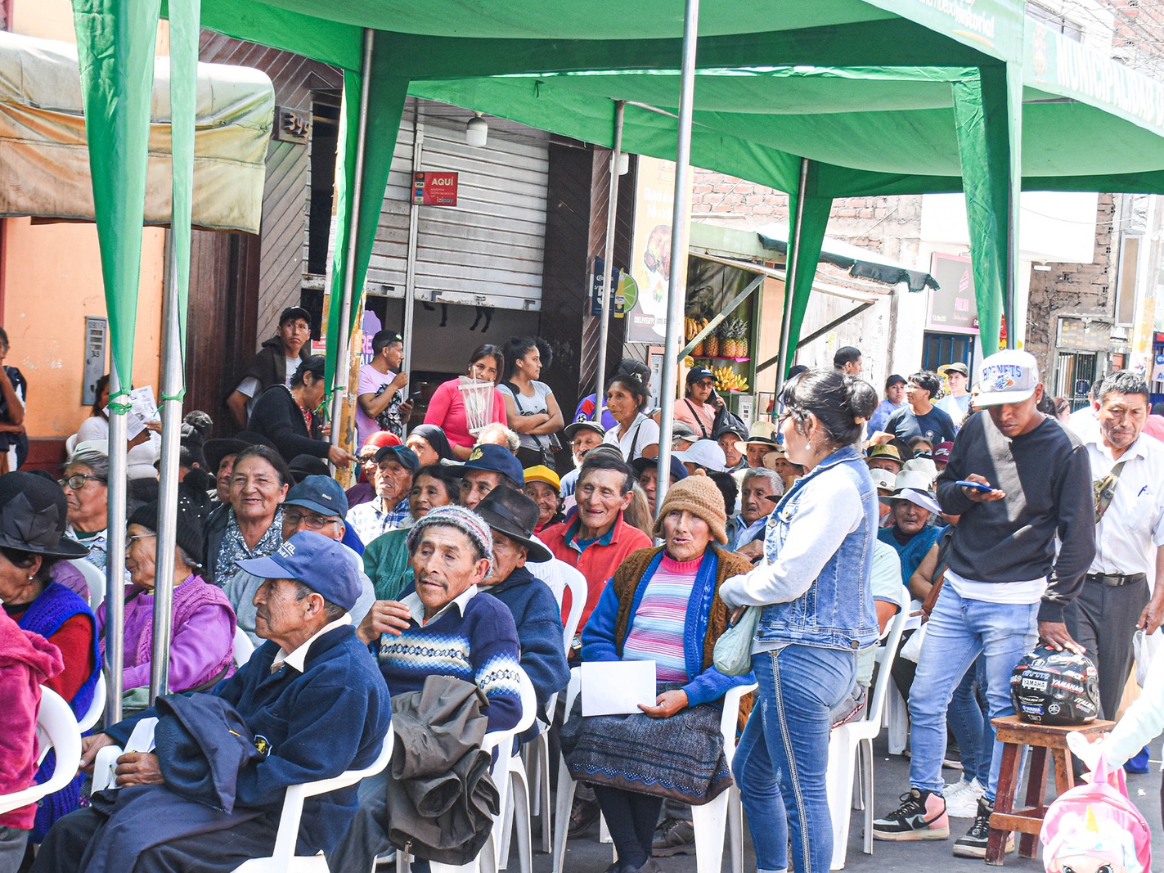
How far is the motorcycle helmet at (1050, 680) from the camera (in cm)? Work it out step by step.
Opposite edges: (1010, 685), (1098, 685)
Actual span ≈ 32.0 cm
Span in pixels = 1098 − 1010 = 88 px
Focal length ≈ 1590 px
Depth = focal length × actual span ÷ span in pixels = 1590 × 32.0 ÷ 88 = 578.2 cm
